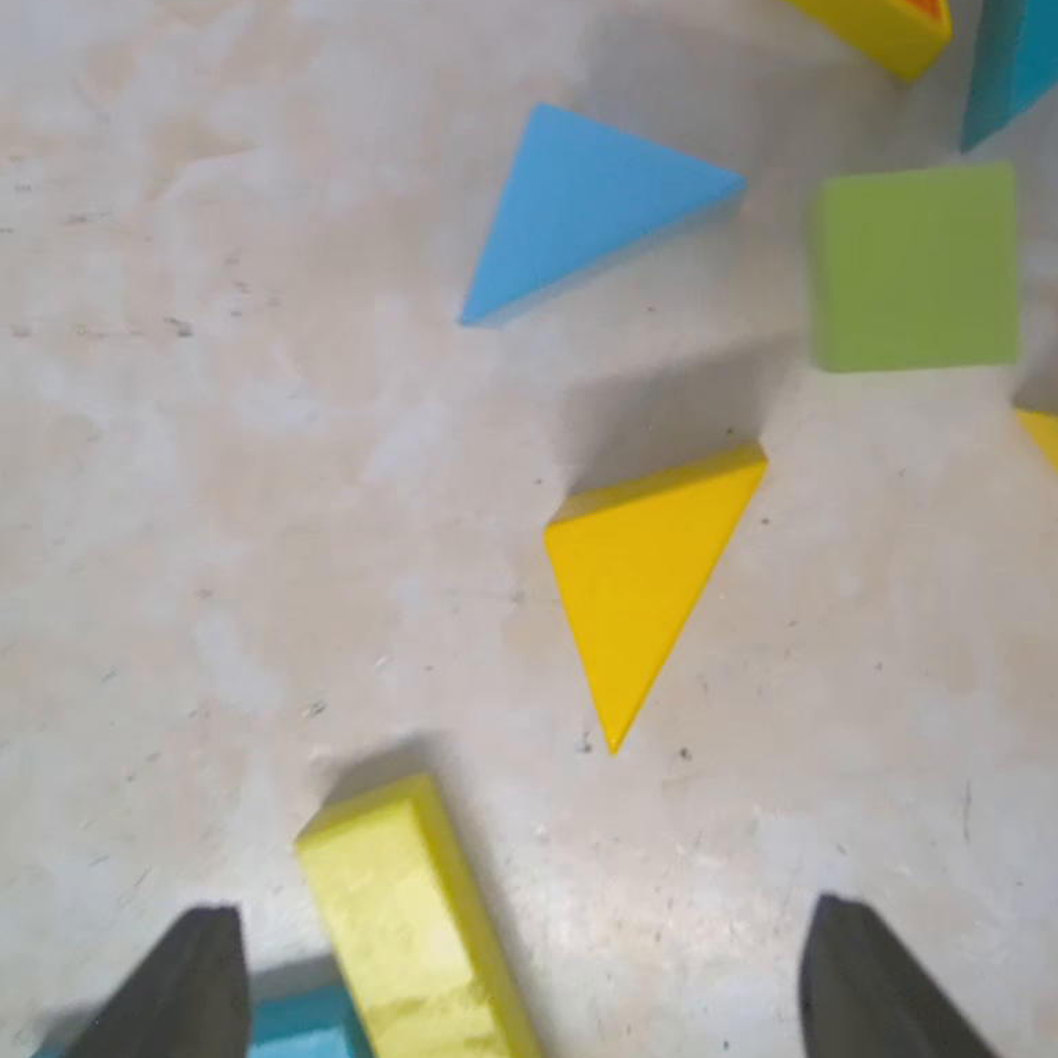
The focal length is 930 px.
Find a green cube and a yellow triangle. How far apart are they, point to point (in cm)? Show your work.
Green cube: pixel (914, 264), depth ≈ 14.6 cm
Yellow triangle: pixel (645, 582), depth ≈ 16.1 cm
Difference in the image plane ≈ 6.4 cm
Depth difference = 16.1 − 14.6 = 1.5 cm
Distance = √(difference in the image plane² + depth difference²) = √(6.4² + 1.5²) = 6.6 cm
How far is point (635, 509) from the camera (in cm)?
16.1
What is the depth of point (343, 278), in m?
0.195
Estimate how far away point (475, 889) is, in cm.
19.8
